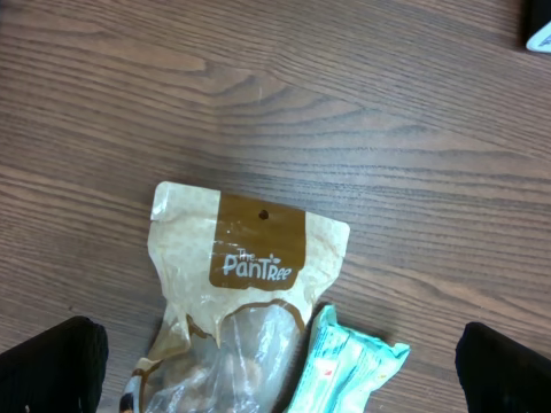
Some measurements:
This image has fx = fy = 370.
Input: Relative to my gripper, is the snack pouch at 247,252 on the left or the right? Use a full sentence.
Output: To bring the tool in line with the snack pouch at 247,252, nudge it left.
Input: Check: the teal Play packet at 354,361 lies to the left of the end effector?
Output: nope
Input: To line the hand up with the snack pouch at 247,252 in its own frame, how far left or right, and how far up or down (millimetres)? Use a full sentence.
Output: To line the gripper up with the snack pouch at 247,252 in its own frame, it should move 20 millimetres left and 66 millimetres down.
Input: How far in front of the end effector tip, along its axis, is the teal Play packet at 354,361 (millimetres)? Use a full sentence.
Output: Looking down the gripper's axis, the fingertips are behind the teal Play packet at 354,361 by 128 millimetres.
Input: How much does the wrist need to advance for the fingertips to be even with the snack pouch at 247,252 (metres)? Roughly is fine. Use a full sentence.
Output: In the gripper's forward direction, the gap from the tips to the snack pouch at 247,252 measures 0.14 metres.
